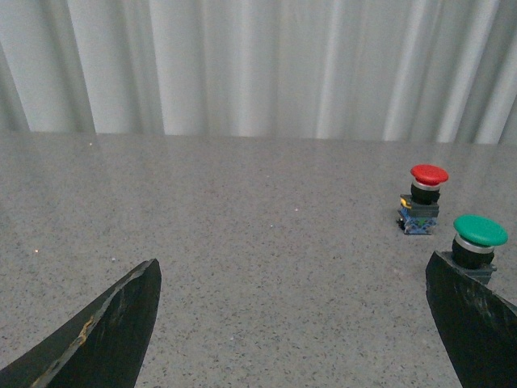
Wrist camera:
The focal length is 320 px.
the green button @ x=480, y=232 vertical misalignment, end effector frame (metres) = down 0.083
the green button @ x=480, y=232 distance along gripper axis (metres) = 0.133
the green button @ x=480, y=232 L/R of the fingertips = right
